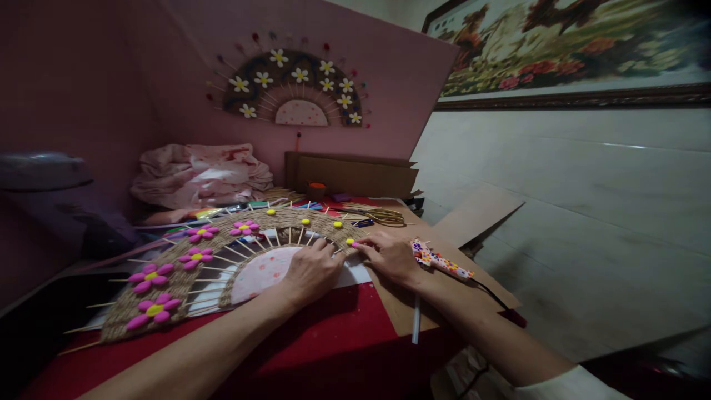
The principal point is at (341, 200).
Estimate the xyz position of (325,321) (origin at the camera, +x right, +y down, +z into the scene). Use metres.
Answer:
(-0.022, 0.225, 0.243)

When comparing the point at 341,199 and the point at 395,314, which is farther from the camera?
the point at 341,199

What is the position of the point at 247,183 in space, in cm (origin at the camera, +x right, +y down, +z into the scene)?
(-27.9, -6.7, 51.7)

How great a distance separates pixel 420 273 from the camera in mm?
272

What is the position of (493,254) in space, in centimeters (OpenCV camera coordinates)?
(106.4, 49.6, 121.3)

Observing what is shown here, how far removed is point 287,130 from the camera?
0.510m

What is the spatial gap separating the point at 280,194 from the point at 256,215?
231 millimetres

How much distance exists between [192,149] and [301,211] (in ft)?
1.101

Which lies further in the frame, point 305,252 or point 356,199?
point 356,199

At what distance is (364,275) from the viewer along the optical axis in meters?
0.331

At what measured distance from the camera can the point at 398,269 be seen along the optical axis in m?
0.269

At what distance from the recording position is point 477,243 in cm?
128.7

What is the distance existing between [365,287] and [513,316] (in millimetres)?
269

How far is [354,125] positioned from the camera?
0.548m

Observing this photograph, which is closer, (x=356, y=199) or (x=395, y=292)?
(x=395, y=292)

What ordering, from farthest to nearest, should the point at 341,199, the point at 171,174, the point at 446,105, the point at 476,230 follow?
the point at 446,105 > the point at 476,230 > the point at 341,199 > the point at 171,174

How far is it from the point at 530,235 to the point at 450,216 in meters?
0.467

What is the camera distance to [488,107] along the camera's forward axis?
45.96 inches

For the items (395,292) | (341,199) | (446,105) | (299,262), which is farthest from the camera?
(446,105)

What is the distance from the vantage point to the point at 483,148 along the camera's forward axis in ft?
4.074

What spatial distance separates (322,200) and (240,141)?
33.5cm

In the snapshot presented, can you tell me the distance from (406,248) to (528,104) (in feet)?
4.803

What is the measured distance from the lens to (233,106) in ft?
1.415
